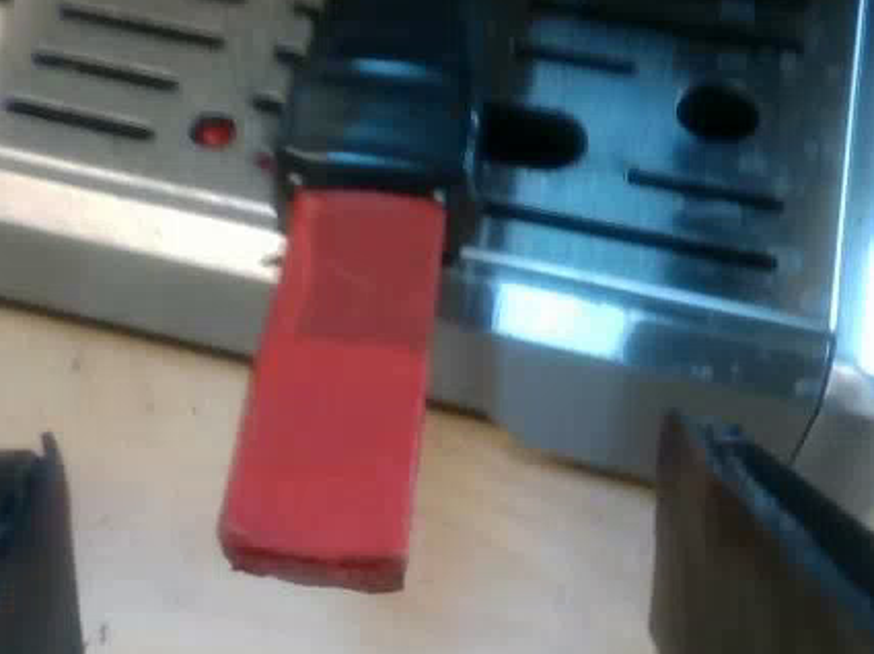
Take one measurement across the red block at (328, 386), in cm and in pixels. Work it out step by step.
Actual span ≈ 2.0 cm
Edges: (253, 378), (424, 398)
Apparent span = sqrt((424 - 253)^2 + (398 - 378)^2) = 172 px
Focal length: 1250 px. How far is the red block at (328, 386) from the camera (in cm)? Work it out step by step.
Depth = focal length * actual span / apparent span = 1250 * 2.0 / 172 = 14.5 cm
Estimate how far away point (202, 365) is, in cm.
31.8
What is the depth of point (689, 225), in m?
0.271
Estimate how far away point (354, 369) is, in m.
0.146
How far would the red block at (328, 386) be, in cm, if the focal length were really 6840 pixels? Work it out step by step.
Depth = focal length * actual span / apparent span = 6840 * 2.0 / 172 = 79.5 cm
